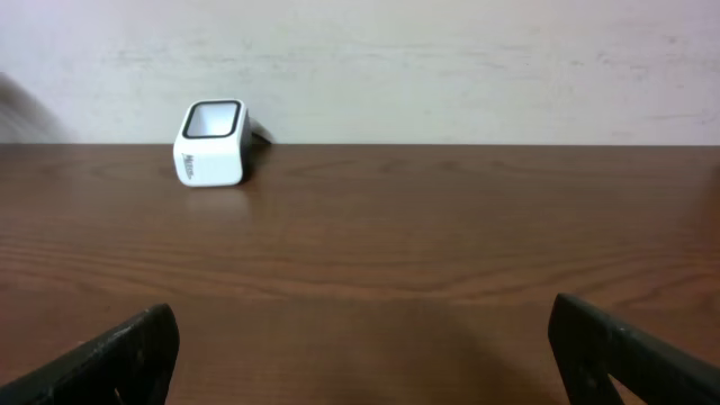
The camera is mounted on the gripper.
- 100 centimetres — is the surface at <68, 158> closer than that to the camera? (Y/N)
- Y
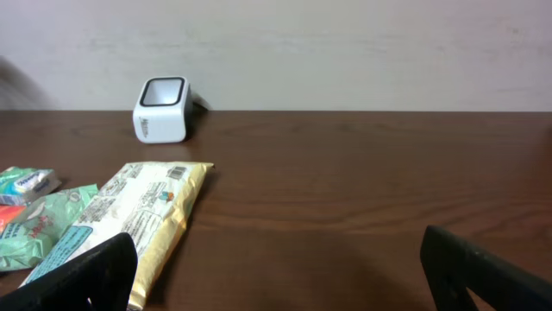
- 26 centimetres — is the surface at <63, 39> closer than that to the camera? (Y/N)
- N
